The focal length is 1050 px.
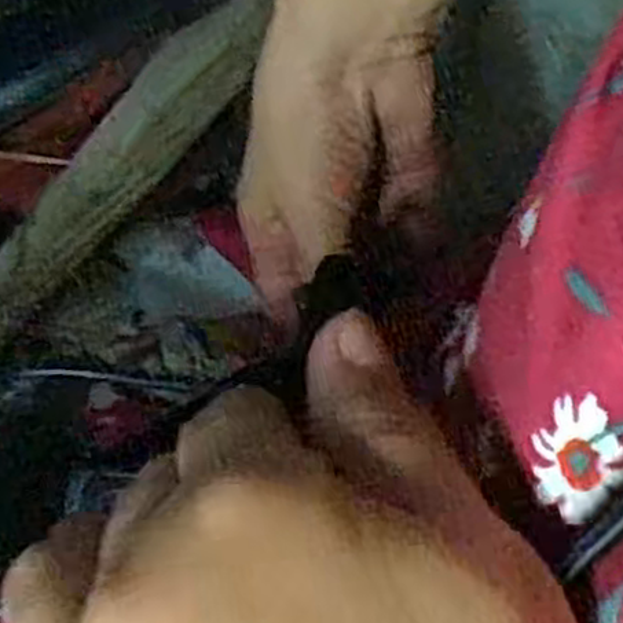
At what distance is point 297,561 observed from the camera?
0.137 m

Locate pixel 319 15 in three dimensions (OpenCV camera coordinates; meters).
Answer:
(0.002, -0.093, 0.334)

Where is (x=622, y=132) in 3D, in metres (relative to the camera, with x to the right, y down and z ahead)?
(0.046, -0.026, 0.159)

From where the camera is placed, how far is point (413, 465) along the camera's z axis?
157 mm

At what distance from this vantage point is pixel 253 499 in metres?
0.145

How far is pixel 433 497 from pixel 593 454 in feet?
0.078

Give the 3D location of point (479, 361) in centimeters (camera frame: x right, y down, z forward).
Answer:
(2.9, 0.9, 18.3)

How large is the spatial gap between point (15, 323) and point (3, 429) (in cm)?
17.9

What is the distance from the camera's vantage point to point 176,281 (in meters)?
1.038

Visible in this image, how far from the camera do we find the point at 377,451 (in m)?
0.160

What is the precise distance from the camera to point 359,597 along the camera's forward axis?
13.1 cm

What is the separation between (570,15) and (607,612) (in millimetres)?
455

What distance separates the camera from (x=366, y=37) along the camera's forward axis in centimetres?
34.0

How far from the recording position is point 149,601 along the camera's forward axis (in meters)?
0.140

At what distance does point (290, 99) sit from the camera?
34.2 centimetres

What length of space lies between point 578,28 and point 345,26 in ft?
0.812
